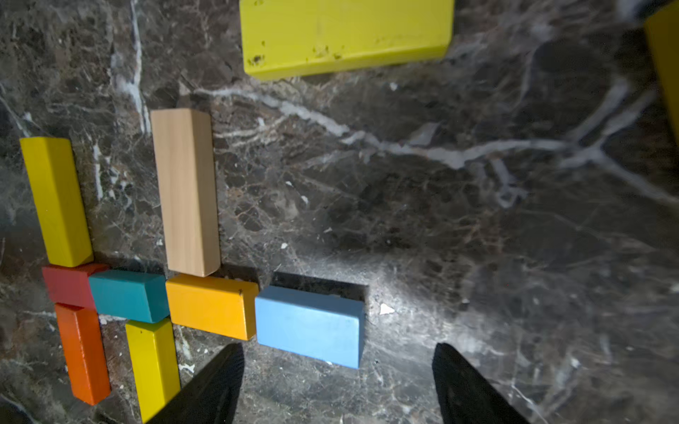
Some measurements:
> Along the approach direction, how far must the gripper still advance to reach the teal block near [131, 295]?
6.3 cm
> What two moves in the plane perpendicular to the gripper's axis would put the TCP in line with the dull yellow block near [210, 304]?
left: 7.7 cm, then down: 2.0 cm
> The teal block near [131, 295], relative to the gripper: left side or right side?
left
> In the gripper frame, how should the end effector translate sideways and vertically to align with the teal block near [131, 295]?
left: 14.5 cm, then down: 3.1 cm
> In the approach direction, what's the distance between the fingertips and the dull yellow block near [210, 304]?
4.4 cm
